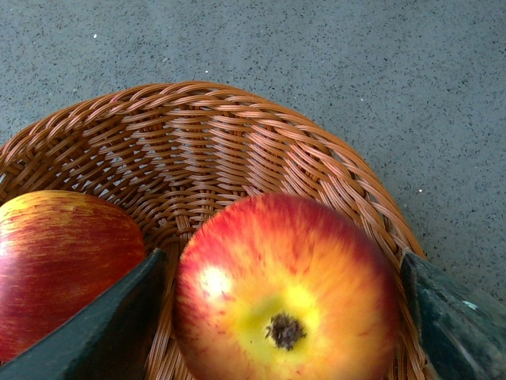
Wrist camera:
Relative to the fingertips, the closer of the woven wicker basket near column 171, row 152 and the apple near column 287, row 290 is the apple.
